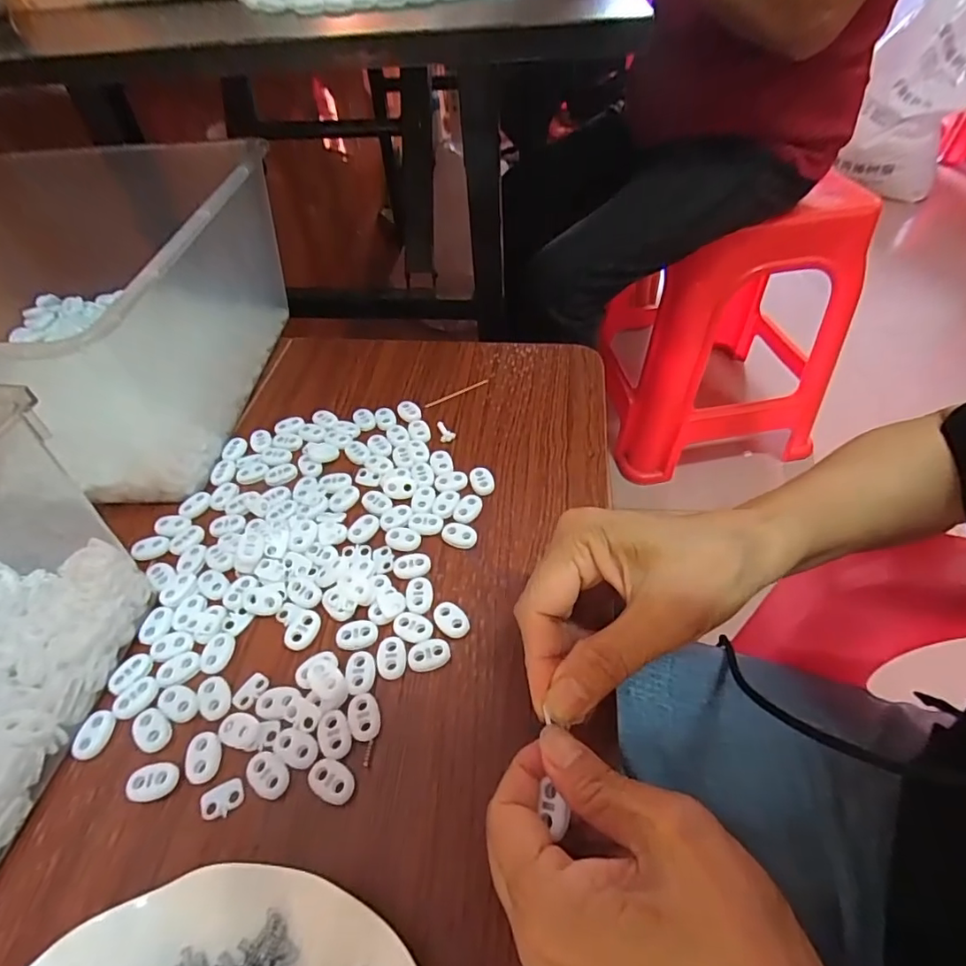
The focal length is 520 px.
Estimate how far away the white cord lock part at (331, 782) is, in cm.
24.4
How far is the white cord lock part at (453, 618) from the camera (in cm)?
29.3
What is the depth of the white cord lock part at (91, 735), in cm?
26.4
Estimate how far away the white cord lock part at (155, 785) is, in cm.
24.7
